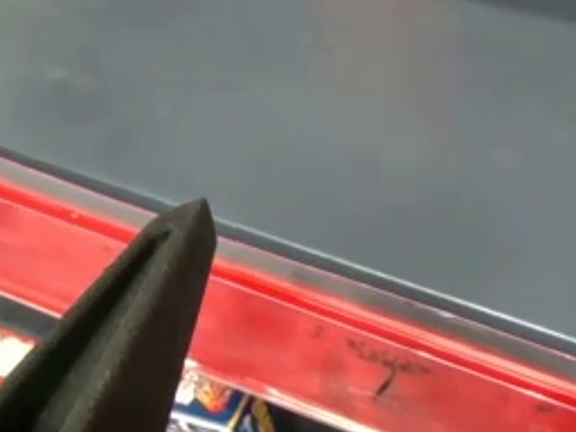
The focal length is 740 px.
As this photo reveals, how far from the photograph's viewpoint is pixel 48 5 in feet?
0.903

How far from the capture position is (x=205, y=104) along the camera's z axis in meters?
0.236

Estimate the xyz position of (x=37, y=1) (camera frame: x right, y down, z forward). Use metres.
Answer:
(-0.082, -0.072, 0.277)

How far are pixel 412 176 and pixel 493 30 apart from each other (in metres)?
0.073

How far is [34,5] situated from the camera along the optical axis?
276 millimetres

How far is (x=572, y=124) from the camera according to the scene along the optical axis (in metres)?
0.214

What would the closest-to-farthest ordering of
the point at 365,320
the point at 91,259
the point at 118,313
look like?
the point at 118,313 < the point at 365,320 < the point at 91,259

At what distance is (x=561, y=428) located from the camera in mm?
165

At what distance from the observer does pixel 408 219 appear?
0.651 feet

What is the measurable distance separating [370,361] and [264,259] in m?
0.037

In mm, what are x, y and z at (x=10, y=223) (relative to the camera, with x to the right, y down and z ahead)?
(-77, 3, 232)

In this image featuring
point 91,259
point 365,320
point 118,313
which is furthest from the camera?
point 91,259

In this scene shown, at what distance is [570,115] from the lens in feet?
0.709

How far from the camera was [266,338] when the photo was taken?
0.199 metres

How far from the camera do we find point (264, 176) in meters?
0.214

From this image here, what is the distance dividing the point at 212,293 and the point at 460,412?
0.232 ft

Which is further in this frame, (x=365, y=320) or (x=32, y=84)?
(x=32, y=84)

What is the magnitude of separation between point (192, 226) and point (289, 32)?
150mm

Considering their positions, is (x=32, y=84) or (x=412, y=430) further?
(x=32, y=84)

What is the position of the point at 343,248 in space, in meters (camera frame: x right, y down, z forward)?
(0.014, 0.009, 0.194)

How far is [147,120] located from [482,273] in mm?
111

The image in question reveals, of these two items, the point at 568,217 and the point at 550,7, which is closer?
the point at 568,217

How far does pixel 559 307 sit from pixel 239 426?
30.2 cm
